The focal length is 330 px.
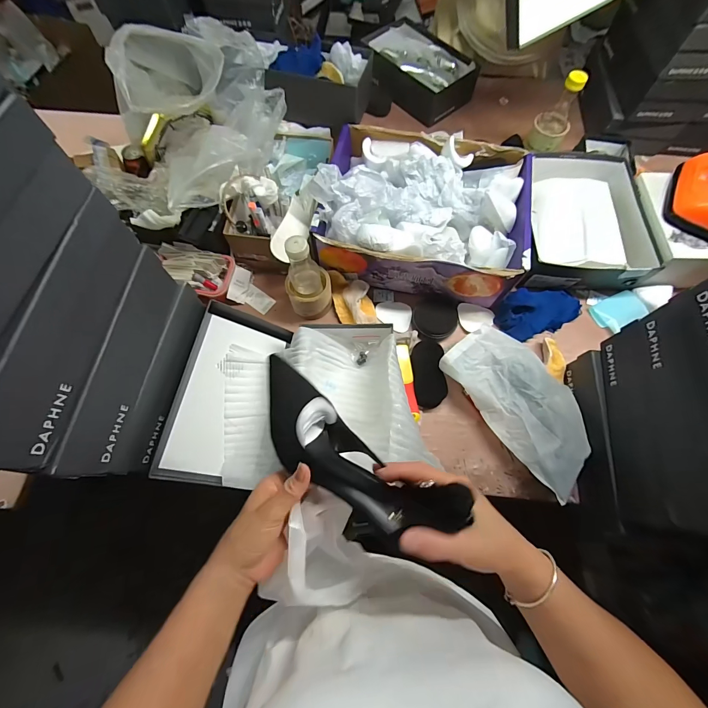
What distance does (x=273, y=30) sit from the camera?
74.5 centimetres

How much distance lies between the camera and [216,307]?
0.599 m

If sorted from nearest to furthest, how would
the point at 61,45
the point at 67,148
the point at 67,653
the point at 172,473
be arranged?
the point at 172,473, the point at 67,148, the point at 67,653, the point at 61,45

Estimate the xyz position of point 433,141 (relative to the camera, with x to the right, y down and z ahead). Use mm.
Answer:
(170, -452, 700)

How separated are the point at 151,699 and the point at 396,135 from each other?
0.893 meters

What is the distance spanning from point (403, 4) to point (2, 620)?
3.539 meters

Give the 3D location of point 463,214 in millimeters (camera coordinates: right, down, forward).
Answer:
(229, -292, 688)

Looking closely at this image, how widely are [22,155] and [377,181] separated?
0.555 m

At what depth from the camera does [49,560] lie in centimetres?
124.6

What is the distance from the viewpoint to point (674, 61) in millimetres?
664

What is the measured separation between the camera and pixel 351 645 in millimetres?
267

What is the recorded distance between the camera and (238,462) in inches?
22.53

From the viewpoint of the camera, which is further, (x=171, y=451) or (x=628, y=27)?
(x=628, y=27)

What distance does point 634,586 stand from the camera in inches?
33.56

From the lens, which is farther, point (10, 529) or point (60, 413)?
point (10, 529)

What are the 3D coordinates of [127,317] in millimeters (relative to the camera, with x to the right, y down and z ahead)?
(-295, -47, 431)

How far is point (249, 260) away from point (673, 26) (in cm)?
96.4

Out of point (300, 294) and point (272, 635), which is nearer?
point (272, 635)

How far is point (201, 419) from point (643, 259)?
908 mm

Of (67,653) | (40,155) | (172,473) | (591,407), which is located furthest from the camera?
(67,653)

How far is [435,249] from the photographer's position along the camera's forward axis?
0.613 meters

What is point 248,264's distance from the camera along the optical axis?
735 mm

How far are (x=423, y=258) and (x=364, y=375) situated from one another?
0.821 ft
